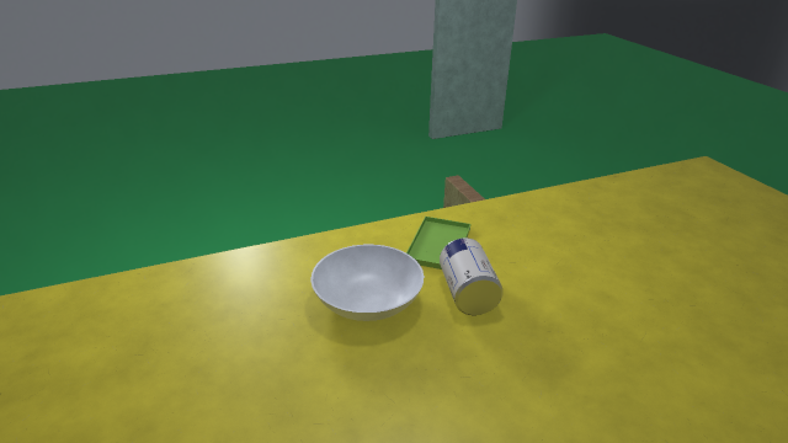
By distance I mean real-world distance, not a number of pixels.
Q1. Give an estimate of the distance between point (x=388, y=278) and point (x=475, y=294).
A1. roughly 16 cm

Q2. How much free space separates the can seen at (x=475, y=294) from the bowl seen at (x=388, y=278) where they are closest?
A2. roughly 4 cm

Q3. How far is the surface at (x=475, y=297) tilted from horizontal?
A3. roughly 90 deg

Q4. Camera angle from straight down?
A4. roughly 59 deg

